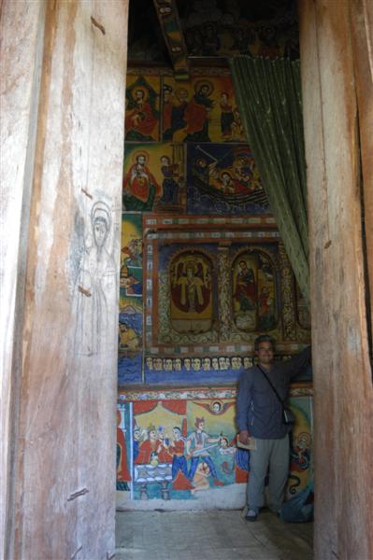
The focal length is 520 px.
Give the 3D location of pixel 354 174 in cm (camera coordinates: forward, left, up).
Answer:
(210, -68, 43)

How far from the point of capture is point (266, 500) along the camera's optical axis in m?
5.52

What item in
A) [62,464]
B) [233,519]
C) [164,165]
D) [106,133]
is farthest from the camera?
[164,165]

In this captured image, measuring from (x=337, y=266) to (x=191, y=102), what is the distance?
4925 millimetres

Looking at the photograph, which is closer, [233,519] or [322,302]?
[322,302]

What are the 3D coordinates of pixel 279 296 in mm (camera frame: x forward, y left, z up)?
(6211, -1107, -196)

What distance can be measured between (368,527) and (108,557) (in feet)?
3.38

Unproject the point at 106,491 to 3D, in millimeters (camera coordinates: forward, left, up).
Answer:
(2102, 325, -857)

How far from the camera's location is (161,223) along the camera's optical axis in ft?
20.3

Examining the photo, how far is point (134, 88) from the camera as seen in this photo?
6.59m

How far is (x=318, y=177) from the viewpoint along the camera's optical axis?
8.07ft

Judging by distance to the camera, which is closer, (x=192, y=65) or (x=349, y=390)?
(x=349, y=390)

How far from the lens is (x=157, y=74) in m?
6.62

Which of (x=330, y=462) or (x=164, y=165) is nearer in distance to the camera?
(x=330, y=462)

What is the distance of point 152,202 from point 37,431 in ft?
15.4

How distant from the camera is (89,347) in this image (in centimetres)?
208

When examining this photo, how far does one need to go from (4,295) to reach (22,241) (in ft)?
0.70

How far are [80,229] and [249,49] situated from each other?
5.49 metres

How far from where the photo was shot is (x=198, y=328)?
6.31 m

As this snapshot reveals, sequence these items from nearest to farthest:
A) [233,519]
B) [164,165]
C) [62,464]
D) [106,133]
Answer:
[62,464]
[106,133]
[233,519]
[164,165]

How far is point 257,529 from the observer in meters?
4.72

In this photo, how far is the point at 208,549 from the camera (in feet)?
13.3

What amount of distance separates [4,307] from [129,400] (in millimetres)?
4145
